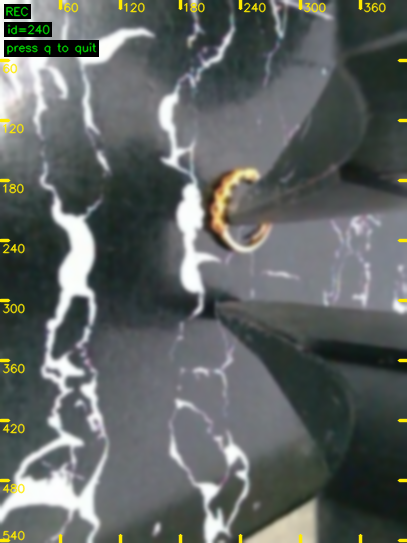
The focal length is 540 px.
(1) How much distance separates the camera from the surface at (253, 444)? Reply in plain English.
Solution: It's about 16.3 centimeters away.
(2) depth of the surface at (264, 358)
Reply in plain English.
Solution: About 10.9 centimeters from the camera.
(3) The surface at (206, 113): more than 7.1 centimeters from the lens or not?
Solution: yes
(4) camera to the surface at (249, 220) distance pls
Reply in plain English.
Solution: It's about 13.6 centimeters away.
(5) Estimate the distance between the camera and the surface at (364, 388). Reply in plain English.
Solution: The depth is 5.5 centimeters.
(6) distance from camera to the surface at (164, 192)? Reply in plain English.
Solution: 13.7 centimeters.
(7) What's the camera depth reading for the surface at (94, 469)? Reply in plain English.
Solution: Around 13.1 centimeters.
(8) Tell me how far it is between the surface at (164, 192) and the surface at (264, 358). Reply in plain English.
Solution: Somewhere around 5.2 centimeters.
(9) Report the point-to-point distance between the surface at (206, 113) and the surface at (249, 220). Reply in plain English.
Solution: It's about 3.2 centimeters.
